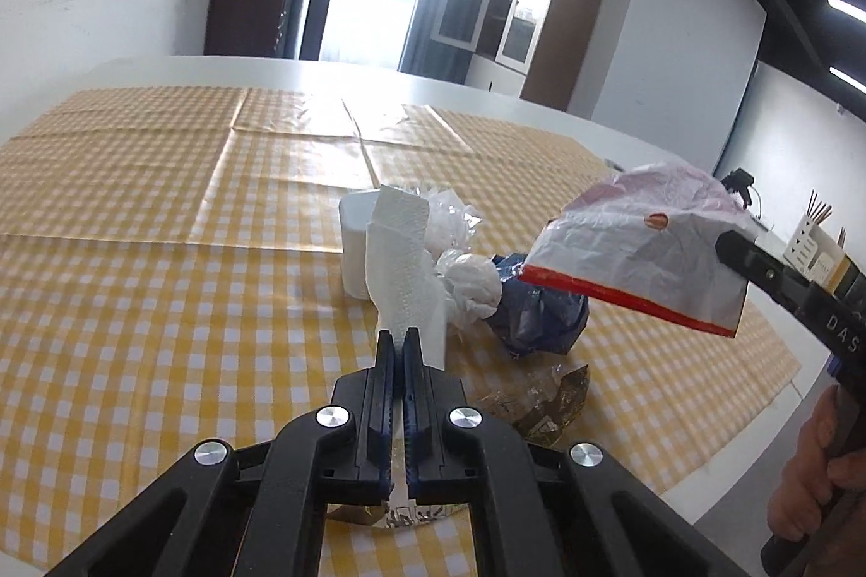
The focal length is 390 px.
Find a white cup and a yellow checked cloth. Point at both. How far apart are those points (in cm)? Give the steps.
White cup: at (353, 235), depth ≈ 26.0 cm
Yellow checked cloth: at (106, 273), depth ≈ 24.0 cm
Difference in the image plane ≈ 19.9 cm
Depth difference = 26.0 − 24.0 = 2.0 cm
Total distance = √(difference in the image plane² + depth difference²) = √(19.9² + 2.0²) = 20.0 cm
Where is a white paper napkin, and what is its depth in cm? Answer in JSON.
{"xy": [400, 266], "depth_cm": 12.3}
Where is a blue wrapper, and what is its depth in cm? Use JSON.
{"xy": [543, 317], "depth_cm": 26.2}
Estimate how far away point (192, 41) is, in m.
1.66
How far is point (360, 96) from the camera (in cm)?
76.1
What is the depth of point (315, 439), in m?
0.07
